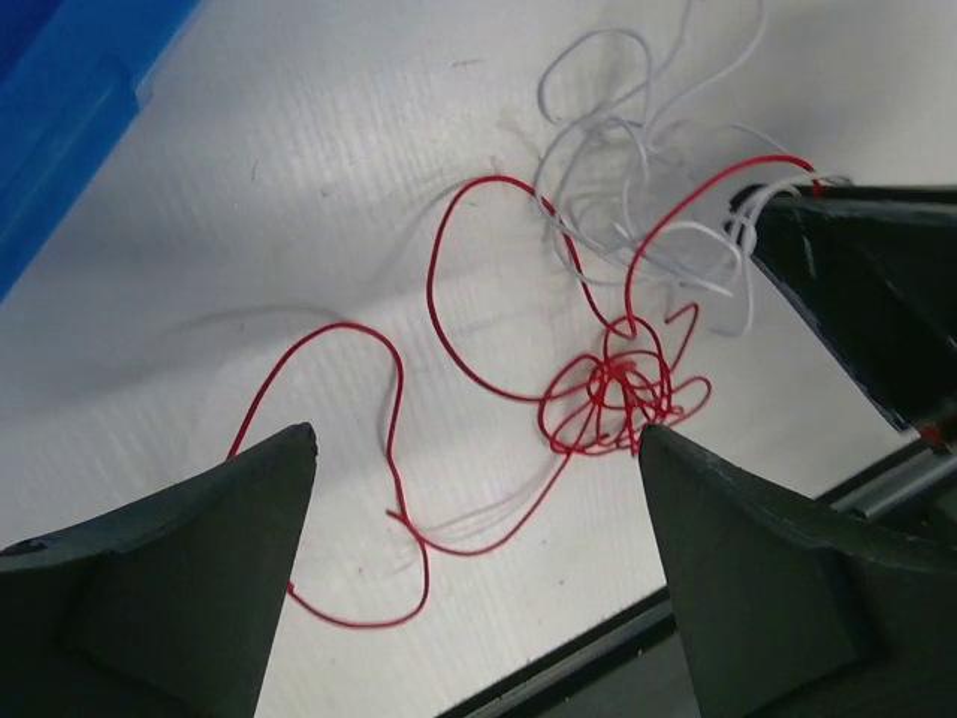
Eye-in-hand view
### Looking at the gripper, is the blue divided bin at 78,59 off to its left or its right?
left

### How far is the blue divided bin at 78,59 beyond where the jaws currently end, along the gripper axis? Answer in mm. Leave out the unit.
24

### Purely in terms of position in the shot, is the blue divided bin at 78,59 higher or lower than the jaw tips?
higher

